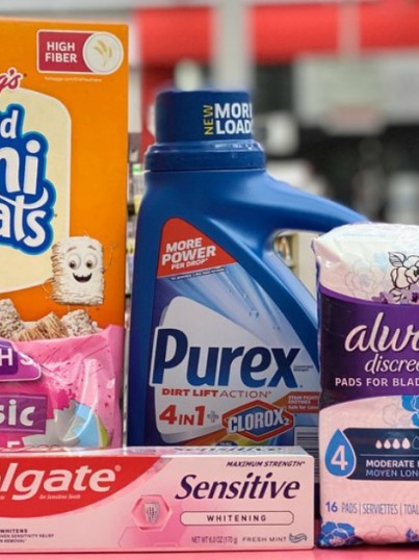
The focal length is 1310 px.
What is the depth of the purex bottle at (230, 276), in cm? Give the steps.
Opposite edges: (248, 92), (209, 446)
True span ≈ 30.1 cm
Span in pixels = √((248 − 209)² + (446 − 92)²) = 356 px
Distance = focal length × true span / span in pixels = 1310 × 30.1 / 356 = 110.8 cm
